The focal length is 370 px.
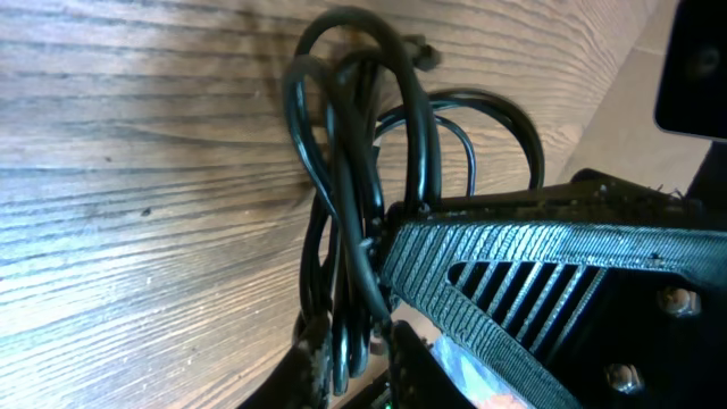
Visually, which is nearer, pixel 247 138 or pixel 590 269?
pixel 590 269

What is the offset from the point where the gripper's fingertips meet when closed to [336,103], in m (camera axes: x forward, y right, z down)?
(0.005, -0.007, -0.061)

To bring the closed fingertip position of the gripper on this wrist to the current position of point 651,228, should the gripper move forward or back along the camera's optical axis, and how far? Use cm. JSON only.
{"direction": "back", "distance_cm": 2.0}

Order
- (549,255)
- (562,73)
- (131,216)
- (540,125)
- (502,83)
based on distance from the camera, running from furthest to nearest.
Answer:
1. (540,125)
2. (562,73)
3. (502,83)
4. (131,216)
5. (549,255)

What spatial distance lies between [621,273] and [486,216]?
3.4cm

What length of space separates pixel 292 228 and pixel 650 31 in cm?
82.7

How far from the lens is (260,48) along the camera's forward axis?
0.136 metres

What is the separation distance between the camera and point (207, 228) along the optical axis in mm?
160

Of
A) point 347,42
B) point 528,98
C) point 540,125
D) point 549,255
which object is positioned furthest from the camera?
point 540,125

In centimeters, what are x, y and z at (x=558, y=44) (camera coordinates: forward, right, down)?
(37.4, 19.8, -16.4)

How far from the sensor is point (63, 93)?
100mm

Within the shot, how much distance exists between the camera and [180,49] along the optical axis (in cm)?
11.6

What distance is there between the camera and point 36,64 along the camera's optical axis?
0.306 ft

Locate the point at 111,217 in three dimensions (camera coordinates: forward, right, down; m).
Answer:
(0.127, -0.088, 0.004)

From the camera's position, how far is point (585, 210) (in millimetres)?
84

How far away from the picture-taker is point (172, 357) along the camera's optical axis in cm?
18.4

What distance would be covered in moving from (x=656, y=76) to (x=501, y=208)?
0.834 metres

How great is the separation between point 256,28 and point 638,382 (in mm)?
154

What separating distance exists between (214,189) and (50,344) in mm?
80

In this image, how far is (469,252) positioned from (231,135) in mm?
107

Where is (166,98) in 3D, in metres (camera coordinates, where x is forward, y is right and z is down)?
(0.121, -0.065, -0.035)

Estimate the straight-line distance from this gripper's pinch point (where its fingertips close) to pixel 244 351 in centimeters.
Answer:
16.4

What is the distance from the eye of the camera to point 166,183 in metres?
0.136

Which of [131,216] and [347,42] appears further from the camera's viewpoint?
[347,42]

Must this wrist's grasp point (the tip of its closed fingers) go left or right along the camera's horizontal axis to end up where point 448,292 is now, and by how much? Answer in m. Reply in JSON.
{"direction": "right", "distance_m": 0.020}

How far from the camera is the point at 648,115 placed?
703mm
